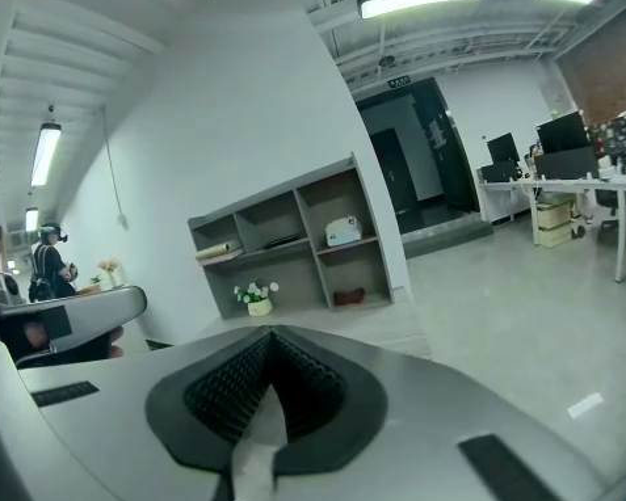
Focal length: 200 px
Between the point at (351, 240) and the point at (232, 285), what's closest to the camera? Format: JSON
Answer: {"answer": "point at (351, 240)"}
Report the depth value at the point at (311, 290). (in metres) Format: JSON
Answer: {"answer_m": 0.953}
Is the point at (230, 87) nearer to the point the photo was taken from than the point at (116, 101)? Format: JSON
Answer: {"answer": true}
How far back from the lens is the point at (198, 71), in metres? Format: JSON
Answer: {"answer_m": 0.745}
How far is the point at (293, 173) from me, looking through this camera, in metres? Format: JSON
Answer: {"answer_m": 0.827}
Compute the norm of the vector from the point at (351, 240) to the point at (116, 101). (in metres) Format: JSON
Answer: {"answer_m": 2.204}
